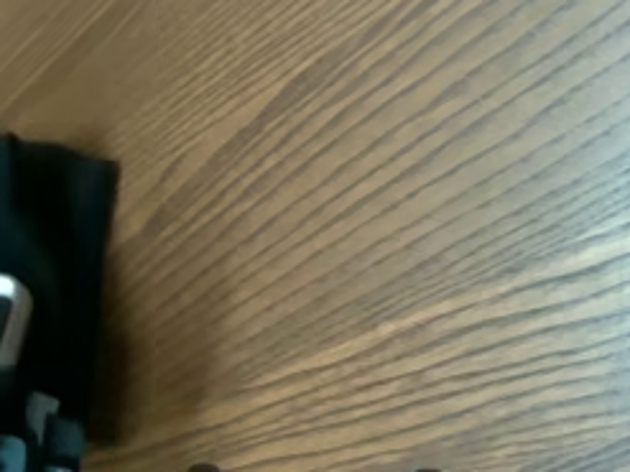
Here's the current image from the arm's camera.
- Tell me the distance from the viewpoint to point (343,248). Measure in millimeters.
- About 368 mm from the camera.
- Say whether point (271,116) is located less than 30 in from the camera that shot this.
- Yes.
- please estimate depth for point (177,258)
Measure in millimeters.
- The depth is 426 mm.
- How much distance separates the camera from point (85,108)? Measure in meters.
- 0.461 m from the camera.
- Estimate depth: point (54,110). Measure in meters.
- I'd estimate 0.476 m.
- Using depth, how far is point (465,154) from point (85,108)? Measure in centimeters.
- 23.2 cm or so.
